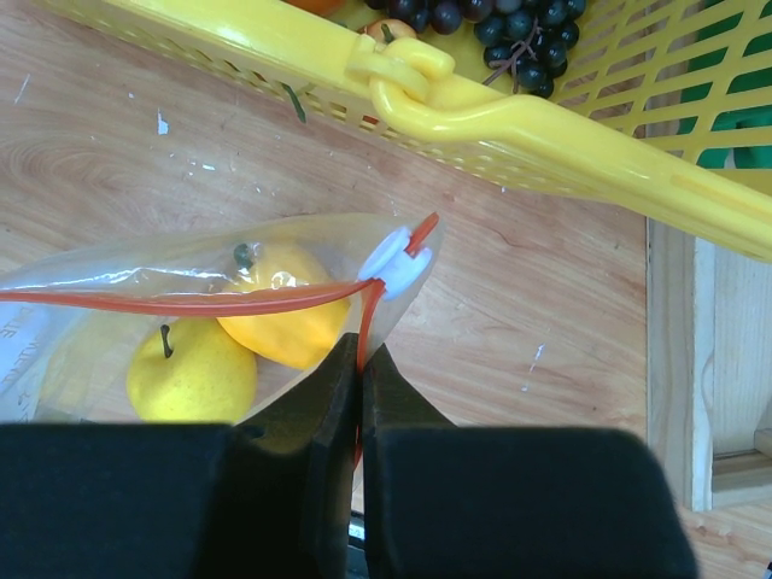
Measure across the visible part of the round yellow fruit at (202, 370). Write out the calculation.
Actual span ~ 7.7 cm
Edge pixels: (129, 369), (256, 371)
Span in pixels = sqrt((256 - 129)**2 + (371 - 369)**2) = 127 px
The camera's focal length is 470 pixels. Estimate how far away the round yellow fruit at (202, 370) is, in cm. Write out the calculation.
Depth = focal length * actual span / span in pixels = 470 * 7.7 / 127 = 28.5 cm
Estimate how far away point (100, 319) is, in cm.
33.9
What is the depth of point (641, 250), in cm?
37.6
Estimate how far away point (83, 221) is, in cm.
33.2
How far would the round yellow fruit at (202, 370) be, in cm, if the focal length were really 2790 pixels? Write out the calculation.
Depth = focal length * actual span / span in pixels = 2790 * 7.7 / 127 = 169.2 cm
